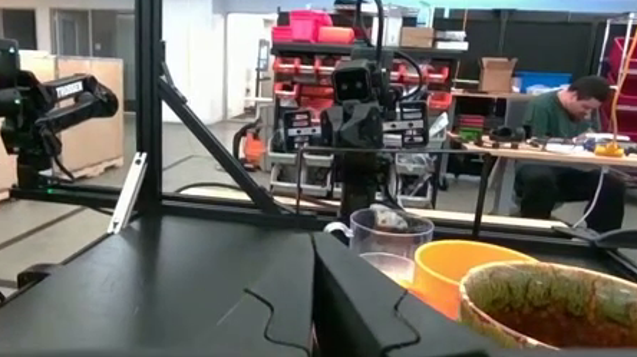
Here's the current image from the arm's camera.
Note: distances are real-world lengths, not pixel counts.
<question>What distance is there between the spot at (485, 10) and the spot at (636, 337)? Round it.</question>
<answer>4.44 metres</answer>
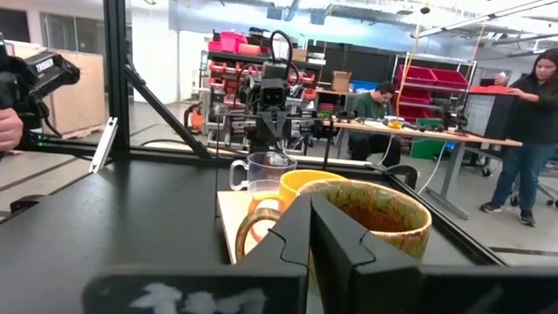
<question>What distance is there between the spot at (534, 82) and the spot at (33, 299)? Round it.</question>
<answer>3.09 metres</answer>
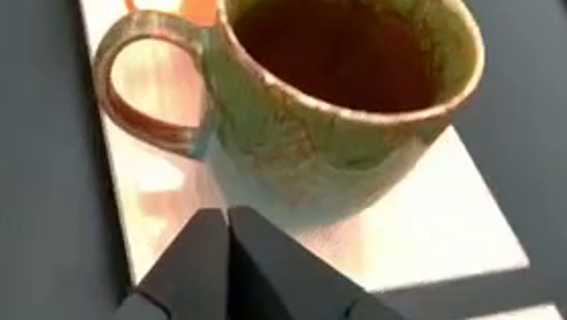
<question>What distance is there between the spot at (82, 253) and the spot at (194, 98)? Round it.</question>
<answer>0.10 metres</answer>
